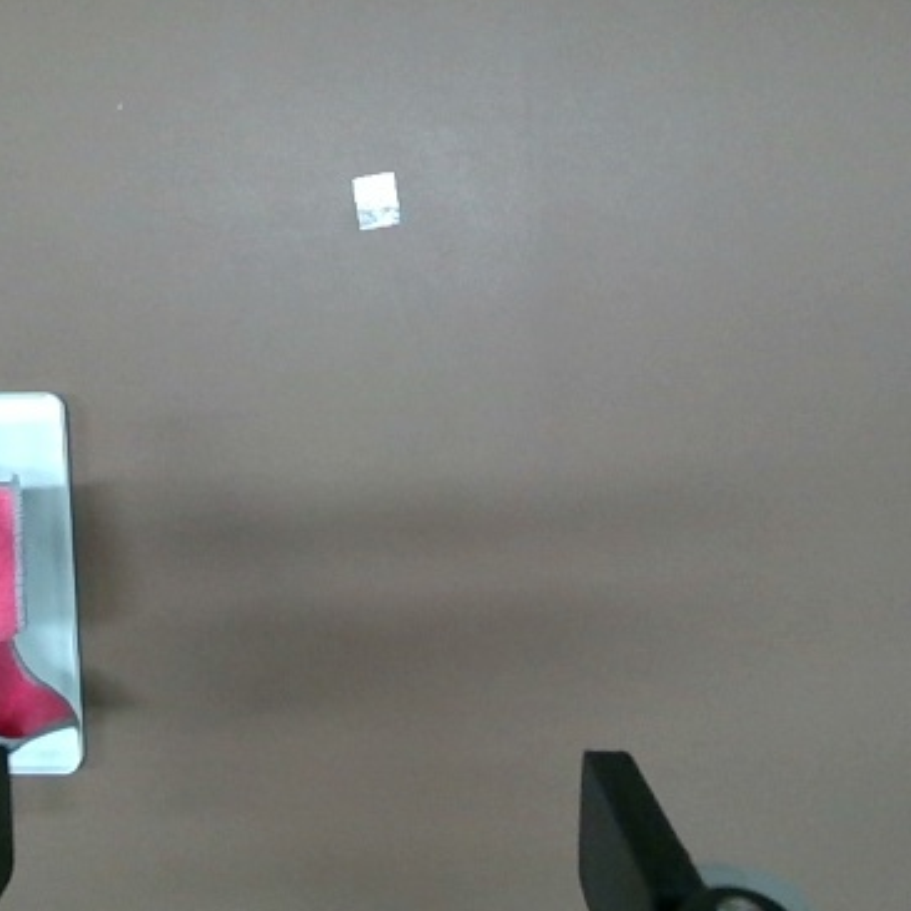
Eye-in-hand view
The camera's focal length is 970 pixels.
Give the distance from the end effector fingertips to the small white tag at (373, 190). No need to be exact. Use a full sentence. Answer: The small white tag at (373, 190) sits 45 cm from the gripper's fingertips.
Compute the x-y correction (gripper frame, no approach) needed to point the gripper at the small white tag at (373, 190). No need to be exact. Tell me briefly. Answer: Move 2 cm to the right and 15 cm up.
